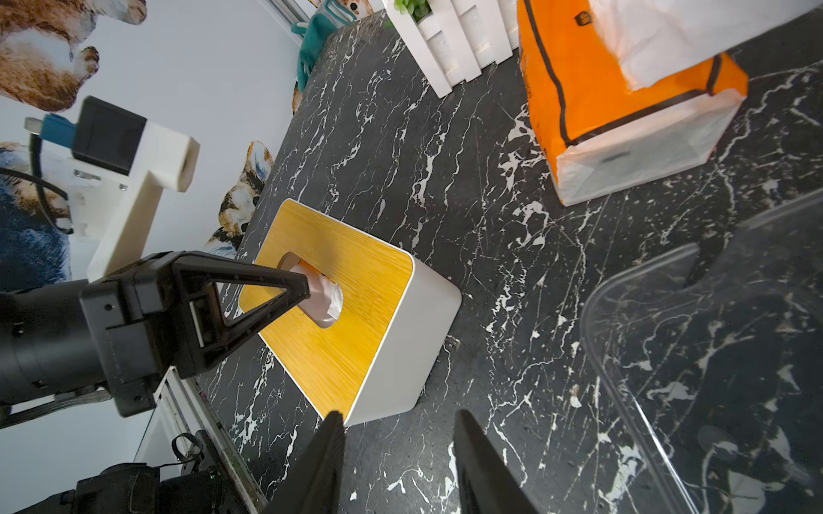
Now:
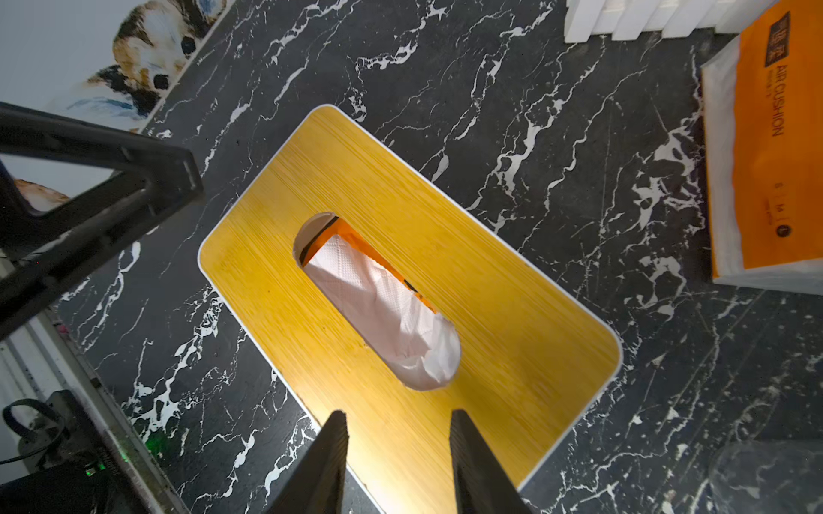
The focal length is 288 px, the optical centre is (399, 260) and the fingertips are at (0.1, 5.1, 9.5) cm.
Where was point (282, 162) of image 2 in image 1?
[269, 237]
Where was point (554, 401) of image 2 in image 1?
[384, 305]
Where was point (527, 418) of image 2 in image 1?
[372, 320]
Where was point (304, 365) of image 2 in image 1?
[290, 350]
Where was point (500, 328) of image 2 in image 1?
[359, 276]
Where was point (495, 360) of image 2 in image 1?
[357, 295]
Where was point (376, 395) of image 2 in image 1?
[311, 340]
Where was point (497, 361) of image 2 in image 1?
[358, 295]
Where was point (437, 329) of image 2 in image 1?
[334, 291]
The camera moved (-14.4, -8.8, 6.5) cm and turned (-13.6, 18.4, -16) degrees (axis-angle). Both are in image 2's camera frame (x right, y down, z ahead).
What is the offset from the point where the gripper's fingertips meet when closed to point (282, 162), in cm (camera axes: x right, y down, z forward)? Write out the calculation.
Same point in image 1: (269, 237)
Lens distortion: small
Corrected for the turn = (269, 237) rotated by (13.6, -18.4, 16) degrees = (145, 88)
Parallax in x = 145 - 282 = -137 px
Pixels from centre = 145 - 399 = -254 px
Depth = (focal length * move right - pixels from centre * move ahead) / parallax = (288 * (-14.4) - (-254) * 6.5) / (-137) = (-4147.2 - (-1651)) / (-137) = -2496.2 / (-137) = 18.2 cm
Right of the camera: about -7.4 cm
Down from the camera: about -5.8 cm
From the fingertips = (right, down, depth) - fingertips = (-7.4, -5.8, 18.2) - (0.1, 5.1, 9.5) = (-7.5, -10.9, 8.7) cm
Would the fingertips close on that exact spot? no
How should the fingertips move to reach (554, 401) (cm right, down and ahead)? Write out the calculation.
Same point in image 1: (384, 305)
Lens distortion: small
Corrected for the turn = (384, 305) rotated by (13.6, -18.4, 16) degrees = (284, 217)
Parallax in x = 284 - 554 = -270 px
Pixels from centre = 284 - 399 = -115 px
Depth = (focal length * move right - pixels from centre * move ahead) / parallax = (288 * (-14.4) - (-115) * 6.5) / (-270) = (-4147.2 - (-747.5)) / (-270) = -3399.7 / (-270) = 12.6 cm
Right of the camera: about 6.8 cm
Down from the camera: about 5.8 cm
From the fingertips = (right, down, depth) - fingertips = (6.8, 5.8, 12.6) - (0.1, 5.1, 9.5) = (6.7, 0.7, 3.1) cm
Would the fingertips close on that exact spot? no
